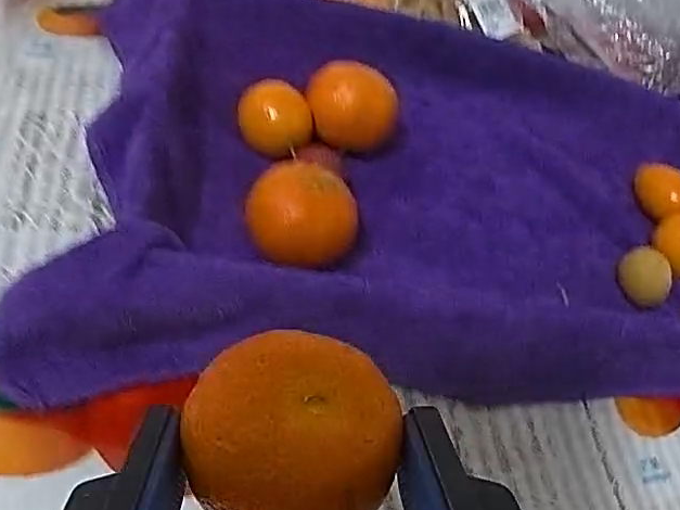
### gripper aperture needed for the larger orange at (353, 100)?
Approx. 4.1 cm.

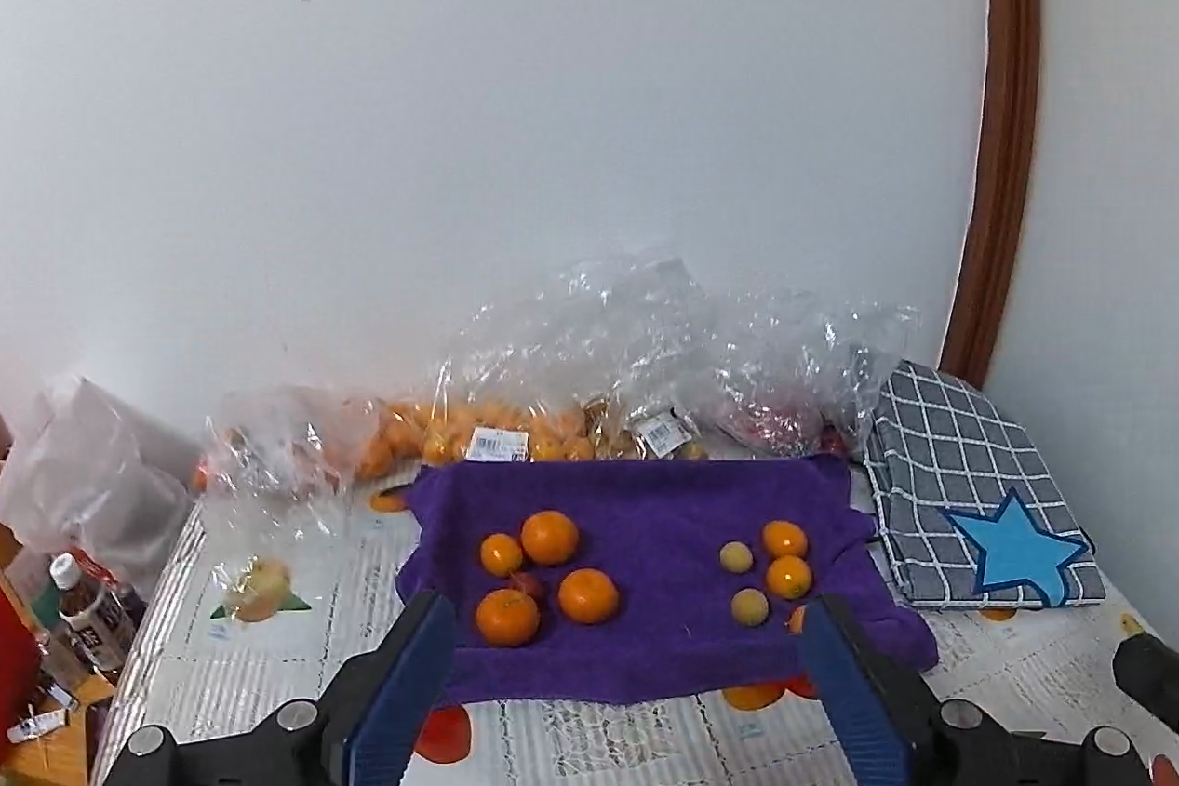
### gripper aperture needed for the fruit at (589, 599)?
Approx. 4.0 cm.

